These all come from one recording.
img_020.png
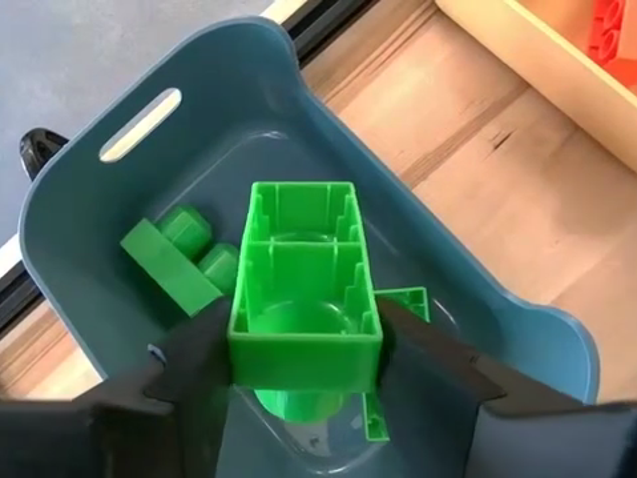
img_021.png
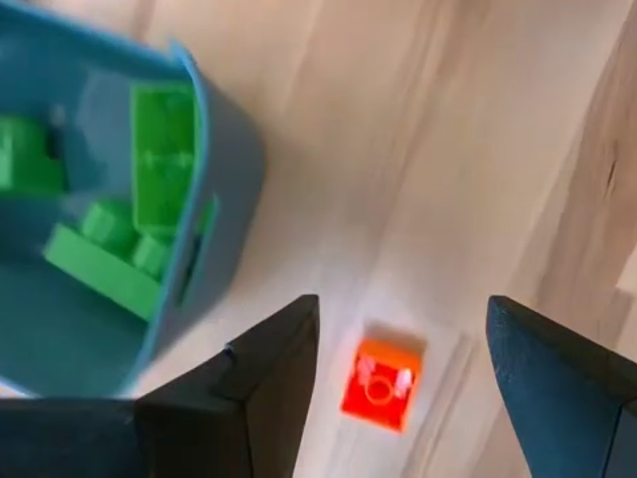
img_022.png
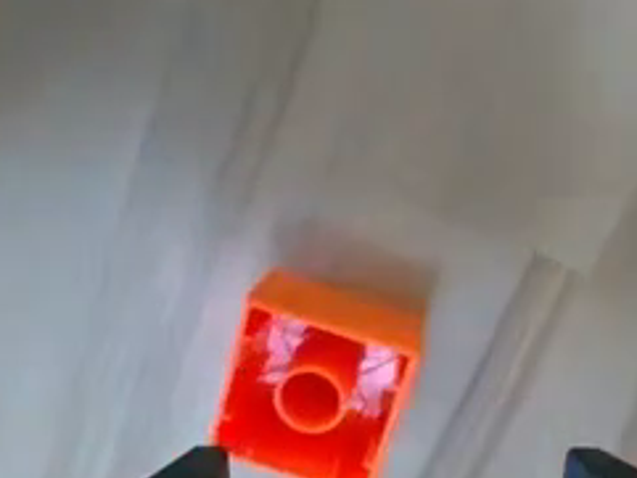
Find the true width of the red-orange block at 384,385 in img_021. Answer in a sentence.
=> I'd estimate 3.0 cm.
